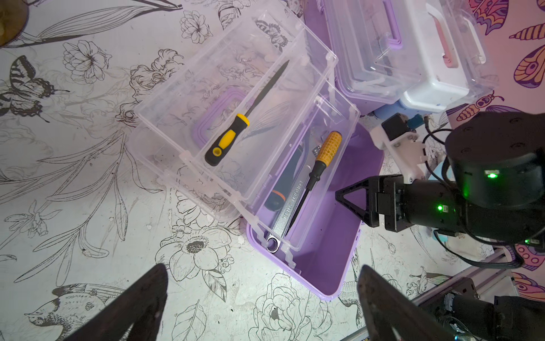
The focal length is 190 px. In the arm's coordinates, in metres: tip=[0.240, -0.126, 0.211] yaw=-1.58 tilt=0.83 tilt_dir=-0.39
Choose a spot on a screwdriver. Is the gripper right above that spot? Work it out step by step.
Screwdriver: pixel (220, 147)
Where the gripper would land: (212, 243)
Offset right in the picture ~ -0.012 m, ignoring height (the point only appears right of the landing spot because of the viewpoint)
Offset up in the picture ~ 0.099 m
Picture right, in the arm's axes = (cos(yaw), sin(yaw)) = (cos(-1.58), sin(-1.58)) = (-0.009, -1.000)
Picture up, in the arm's axes = (-sin(yaw), cos(yaw)) = (1.000, -0.009)
Move = offset right * picture right + offset up * picture up = -0.012 * (-0.009, -1.000) + 0.099 * (1.000, -0.009) = (0.099, 0.011) m
Target = tip + move = (0.240, -0.126) + (0.099, 0.011) = (0.339, -0.115) m
Distance to move = sqrt(0.099**2 + 0.011**2) = 0.100 m
Lined up (within 0.02 m)? 0.100 >= 0.02, so no
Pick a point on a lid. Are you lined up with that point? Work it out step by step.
Lid: pixel (377, 70)
Where the gripper would land: (212, 243)
Offset right in the picture ~ 0.240 m
Offset up in the picture ~ 0.259 m
Picture right, in the arm's axes = (cos(yaw), sin(yaw)) = (cos(-1.58), sin(-1.58)) = (-0.009, -1.000)
Picture up, in the arm's axes = (-sin(yaw), cos(yaw)) = (1.000, -0.009)
Move = offset right * picture right + offset up * picture up = 0.240 * (-0.009, -1.000) + 0.259 * (1.000, -0.009) = (0.257, -0.242) m
Target = tip + move = (0.240, -0.126) + (0.257, -0.242) = (0.497, -0.368) m
Distance to move = sqrt(0.257**2 + (-0.242)**2) = 0.353 m
Lined up (within 0.02 m)? 0.353 >= 0.02, so no
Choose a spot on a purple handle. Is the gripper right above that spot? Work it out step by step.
Purple handle: pixel (394, 40)
Where the gripper would land: (212, 243)
Offset right in the picture ~ 0.285 m
Offset up in the picture ~ 0.327 m
Picture right, in the arm's axes = (cos(yaw), sin(yaw)) = (cos(-1.58), sin(-1.58)) = (-0.009, -1.000)
Picture up, in the arm's axes = (-sin(yaw), cos(yaw)) = (1.000, -0.009)
Move = offset right * picture right + offset up * picture up = 0.285 * (-0.009, -1.000) + 0.327 * (1.000, -0.009) = (0.324, -0.288) m
Target = tip + move = (0.240, -0.126) + (0.324, -0.288) = (0.564, -0.414) m
Distance to move = sqrt(0.324**2 + (-0.288)**2) = 0.433 m
Lined up (within 0.02 m)? 0.433 >= 0.02, so no
